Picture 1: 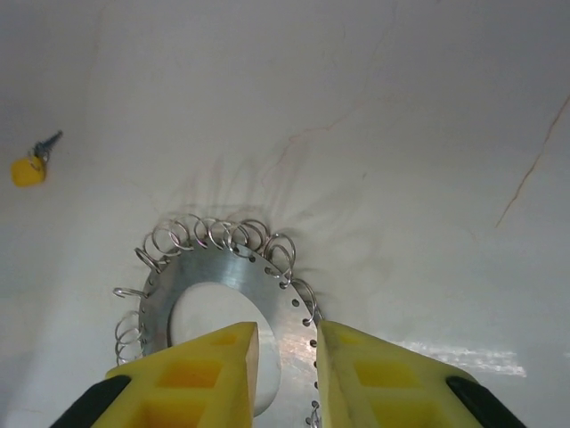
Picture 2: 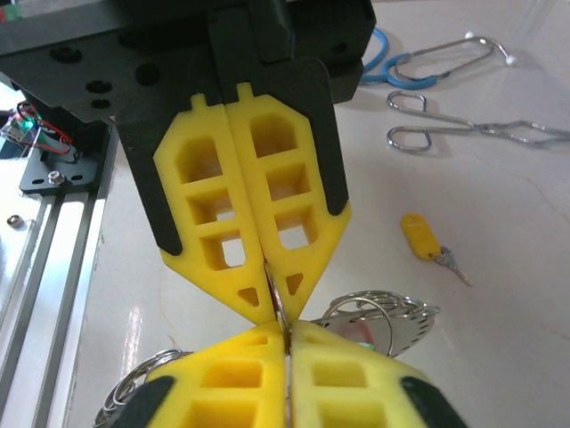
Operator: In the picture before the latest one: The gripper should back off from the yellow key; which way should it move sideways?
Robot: Right
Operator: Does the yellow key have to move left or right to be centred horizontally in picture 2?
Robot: Left
